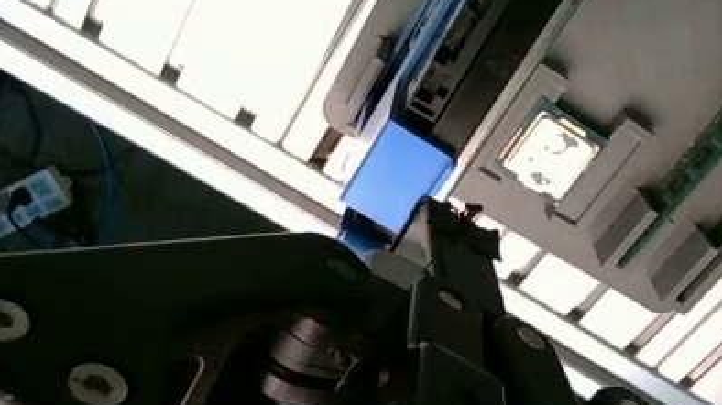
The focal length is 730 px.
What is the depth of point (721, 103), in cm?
31.8
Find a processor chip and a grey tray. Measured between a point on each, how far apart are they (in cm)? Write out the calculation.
Processor chip: pixel (548, 153), depth ≈ 32.1 cm
Grey tray: pixel (708, 0), depth ≈ 29.7 cm
Gap across the image ≈ 8.4 cm
Depth gap = 32.1 − 29.7 = 2.4 cm
Straight-line distance = √(gap across the image² + depth gap²) = √(8.4² + 2.4²) = 8.7 cm
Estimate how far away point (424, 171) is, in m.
0.186
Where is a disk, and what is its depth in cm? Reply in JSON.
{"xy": [394, 184], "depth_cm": 18.9}
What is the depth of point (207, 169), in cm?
35.6
